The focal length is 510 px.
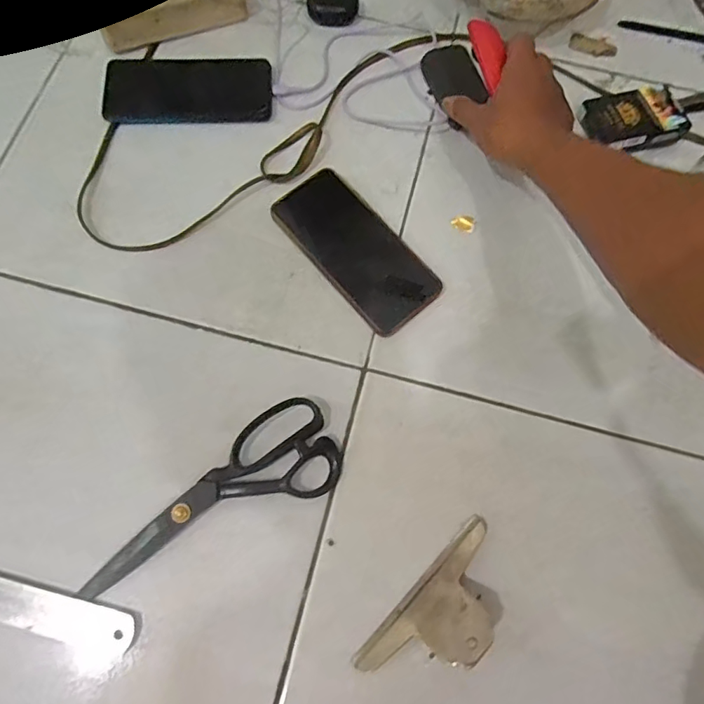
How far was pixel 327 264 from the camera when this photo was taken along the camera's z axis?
47.9 cm

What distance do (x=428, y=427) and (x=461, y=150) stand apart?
28.7 centimetres

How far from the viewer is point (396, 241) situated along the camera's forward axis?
0.483 meters

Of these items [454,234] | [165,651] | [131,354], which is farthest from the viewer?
[454,234]

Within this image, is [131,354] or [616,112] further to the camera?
[616,112]

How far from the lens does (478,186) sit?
0.510 metres

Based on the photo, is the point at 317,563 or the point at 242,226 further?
the point at 242,226

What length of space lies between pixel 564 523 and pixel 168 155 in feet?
1.615

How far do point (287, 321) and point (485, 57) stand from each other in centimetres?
29.7

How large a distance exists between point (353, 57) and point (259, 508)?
1.560 ft

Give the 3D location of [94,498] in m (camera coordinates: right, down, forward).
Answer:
(-0.207, 0.118, 0.413)

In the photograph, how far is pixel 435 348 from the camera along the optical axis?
1.511ft

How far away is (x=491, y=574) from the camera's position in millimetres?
405

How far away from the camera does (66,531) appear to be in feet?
1.318

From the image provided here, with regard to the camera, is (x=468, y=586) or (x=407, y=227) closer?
(x=468, y=586)

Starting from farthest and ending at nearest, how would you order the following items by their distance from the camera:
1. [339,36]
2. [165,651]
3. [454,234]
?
[339,36]
[454,234]
[165,651]

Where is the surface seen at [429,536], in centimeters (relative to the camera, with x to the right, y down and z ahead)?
(6.2, 14.8, 41.1)

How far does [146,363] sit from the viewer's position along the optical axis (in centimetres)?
44.7

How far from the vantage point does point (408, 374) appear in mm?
454

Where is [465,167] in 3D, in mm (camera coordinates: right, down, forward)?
(115, -187, 519)

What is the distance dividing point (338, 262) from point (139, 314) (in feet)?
0.611

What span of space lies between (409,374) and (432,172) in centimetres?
21.3

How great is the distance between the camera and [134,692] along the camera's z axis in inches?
14.80
